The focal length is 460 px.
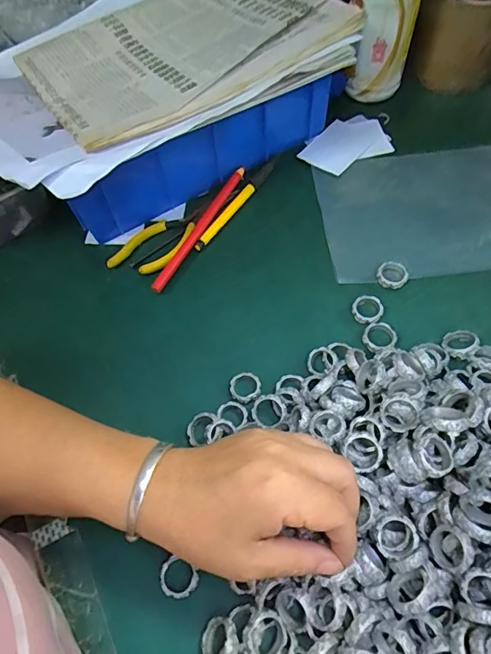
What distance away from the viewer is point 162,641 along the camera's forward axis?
0.898ft

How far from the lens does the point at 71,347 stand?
0.385 metres

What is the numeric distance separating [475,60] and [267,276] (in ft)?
1.069

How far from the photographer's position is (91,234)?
17.29 inches

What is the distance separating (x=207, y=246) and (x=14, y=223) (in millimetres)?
185

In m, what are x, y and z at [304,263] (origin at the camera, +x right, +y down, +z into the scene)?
(0.052, -0.056, 0.406)

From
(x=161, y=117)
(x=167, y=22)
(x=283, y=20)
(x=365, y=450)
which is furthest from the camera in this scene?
(x=167, y=22)

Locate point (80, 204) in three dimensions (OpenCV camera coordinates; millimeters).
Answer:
(-148, -110, 409)

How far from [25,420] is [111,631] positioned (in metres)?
0.142

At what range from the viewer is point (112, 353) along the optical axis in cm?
38.3

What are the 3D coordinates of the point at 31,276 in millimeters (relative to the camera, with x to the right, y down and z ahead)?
(-199, -47, 425)

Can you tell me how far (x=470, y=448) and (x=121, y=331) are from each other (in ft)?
0.905

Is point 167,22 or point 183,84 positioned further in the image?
point 167,22

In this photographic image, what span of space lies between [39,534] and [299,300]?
0.855 feet

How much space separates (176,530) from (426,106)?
1.645 feet

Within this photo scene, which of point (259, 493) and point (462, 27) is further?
point (462, 27)

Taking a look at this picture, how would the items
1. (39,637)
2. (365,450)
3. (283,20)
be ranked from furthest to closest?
(283,20) > (365,450) > (39,637)

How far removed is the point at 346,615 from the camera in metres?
0.260

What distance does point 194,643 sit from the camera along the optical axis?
0.891ft

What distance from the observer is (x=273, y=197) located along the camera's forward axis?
17.54 inches

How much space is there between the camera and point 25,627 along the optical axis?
0.200m

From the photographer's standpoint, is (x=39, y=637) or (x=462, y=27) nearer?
(x=39, y=637)

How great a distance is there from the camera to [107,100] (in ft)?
1.296
